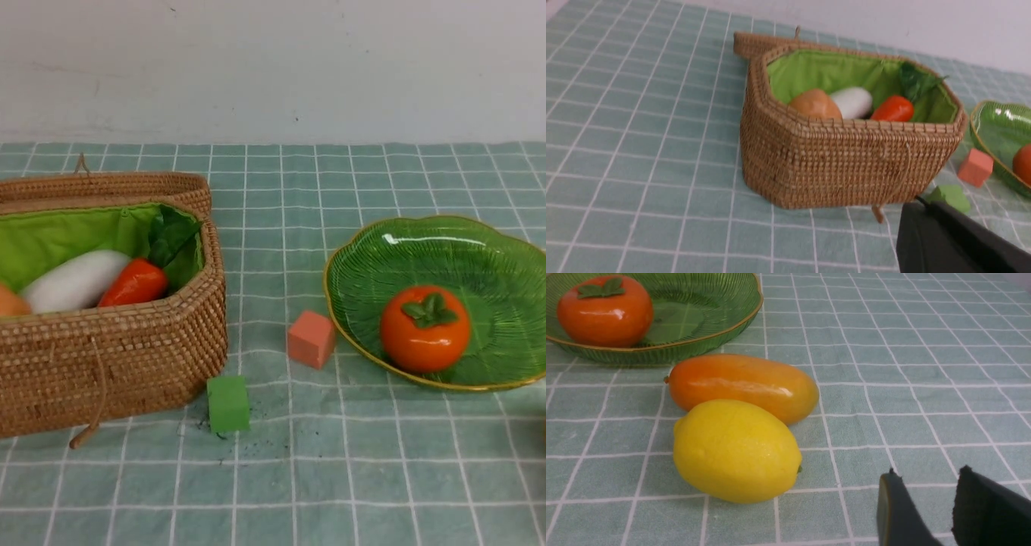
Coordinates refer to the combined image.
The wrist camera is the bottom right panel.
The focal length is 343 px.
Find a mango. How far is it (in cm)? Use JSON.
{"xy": [743, 387], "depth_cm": 25.2}
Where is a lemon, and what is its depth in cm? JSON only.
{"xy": [735, 451], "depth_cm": 20.2}
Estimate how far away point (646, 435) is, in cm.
28.2
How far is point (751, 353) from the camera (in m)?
0.376
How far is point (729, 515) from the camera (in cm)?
23.4
